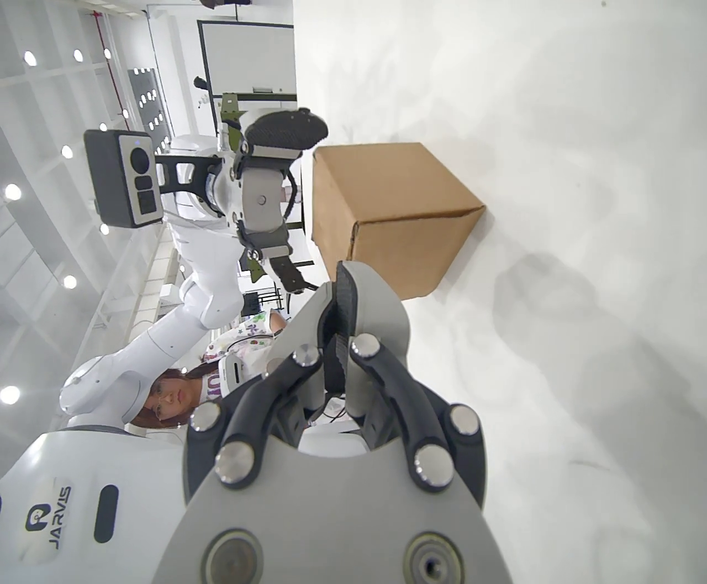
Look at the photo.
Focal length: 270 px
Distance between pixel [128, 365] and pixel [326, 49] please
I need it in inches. ~25 inches.
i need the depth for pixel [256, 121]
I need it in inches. ~7 inches.
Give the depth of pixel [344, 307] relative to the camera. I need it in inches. ~4 inches.
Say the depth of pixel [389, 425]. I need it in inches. ~3 inches.
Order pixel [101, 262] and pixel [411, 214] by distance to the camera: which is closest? Pixel [411, 214].
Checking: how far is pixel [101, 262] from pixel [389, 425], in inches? ~269 inches.
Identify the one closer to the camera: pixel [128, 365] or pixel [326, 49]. Pixel [326, 49].
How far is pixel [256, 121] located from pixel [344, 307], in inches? ~5 inches.
